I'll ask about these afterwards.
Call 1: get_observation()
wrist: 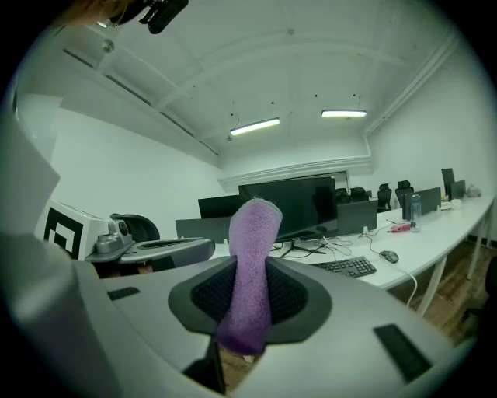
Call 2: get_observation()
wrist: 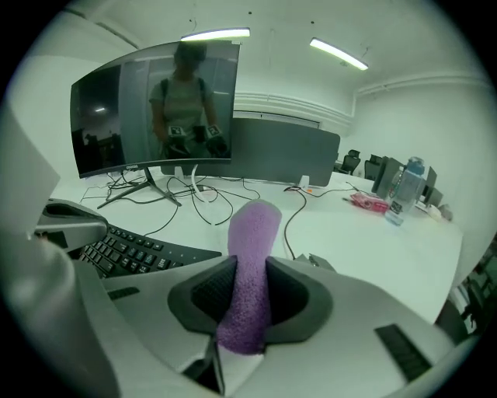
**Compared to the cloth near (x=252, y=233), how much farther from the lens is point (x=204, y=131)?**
0.17 m.

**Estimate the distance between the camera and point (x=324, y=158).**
0.43 m.

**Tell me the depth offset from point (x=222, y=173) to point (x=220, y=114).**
-0.23 m.

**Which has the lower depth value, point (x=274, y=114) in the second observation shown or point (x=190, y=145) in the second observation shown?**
Point (x=190, y=145) in the second observation shown.

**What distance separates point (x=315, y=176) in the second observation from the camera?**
0.47 m.

